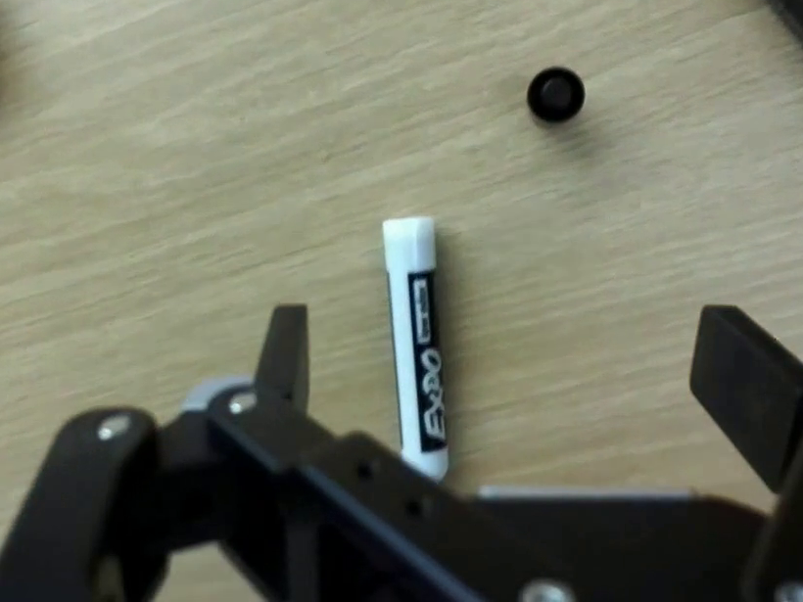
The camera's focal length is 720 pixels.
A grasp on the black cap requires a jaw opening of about 0.7 inches.
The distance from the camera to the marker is 10.0 inches.
